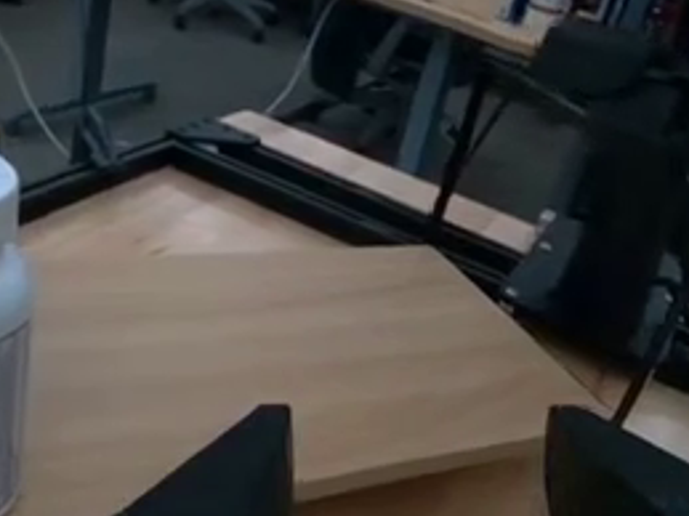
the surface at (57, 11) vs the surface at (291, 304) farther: The surface at (57, 11)
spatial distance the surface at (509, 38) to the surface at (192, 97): 1.5 m
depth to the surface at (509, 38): 1.8 m
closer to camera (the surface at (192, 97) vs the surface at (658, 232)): The surface at (658, 232)
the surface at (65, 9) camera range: 3.6 m
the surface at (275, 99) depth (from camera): 3.2 m
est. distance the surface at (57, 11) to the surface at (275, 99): 1.0 m
